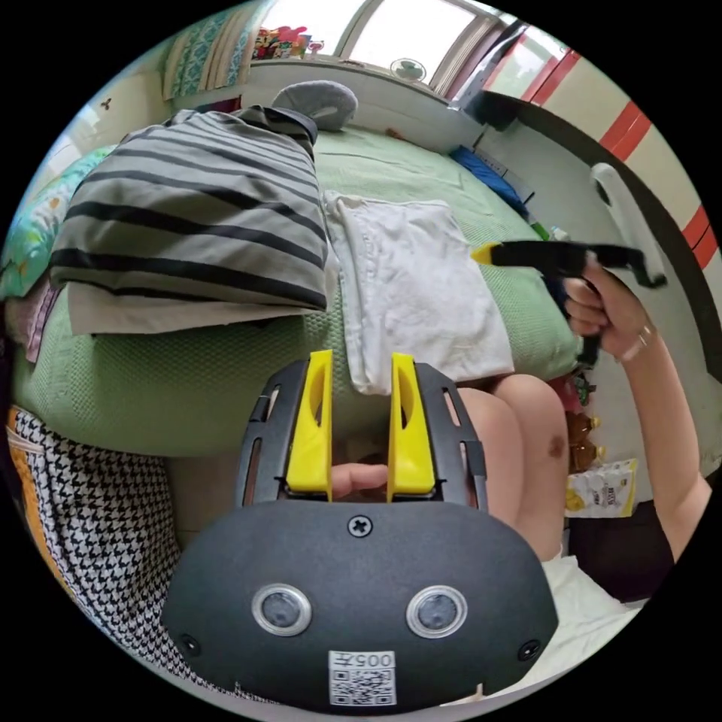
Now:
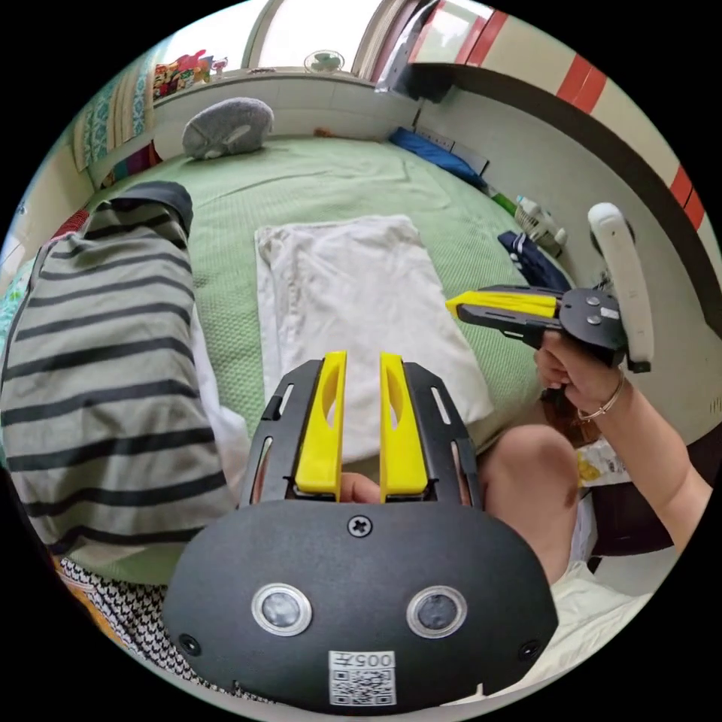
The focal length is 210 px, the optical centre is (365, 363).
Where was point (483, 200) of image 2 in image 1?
[522, 223]
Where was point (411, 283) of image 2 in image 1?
[456, 247]
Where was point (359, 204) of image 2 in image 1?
[422, 192]
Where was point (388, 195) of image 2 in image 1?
[444, 193]
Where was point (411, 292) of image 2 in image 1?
[456, 251]
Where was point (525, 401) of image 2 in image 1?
[534, 362]
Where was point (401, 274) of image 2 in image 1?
[450, 240]
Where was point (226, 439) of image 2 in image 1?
[326, 259]
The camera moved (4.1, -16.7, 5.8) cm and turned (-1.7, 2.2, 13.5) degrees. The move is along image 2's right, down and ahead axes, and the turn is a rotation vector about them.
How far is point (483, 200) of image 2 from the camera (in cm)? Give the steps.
Same point in image 1: (522, 223)
Lens distortion: too large to triangulate
Estimated depth ~ 73.3 cm
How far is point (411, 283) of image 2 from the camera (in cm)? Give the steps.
Same point in image 1: (456, 247)
Lens distortion: too large to triangulate
Estimated depth ~ 33.0 cm
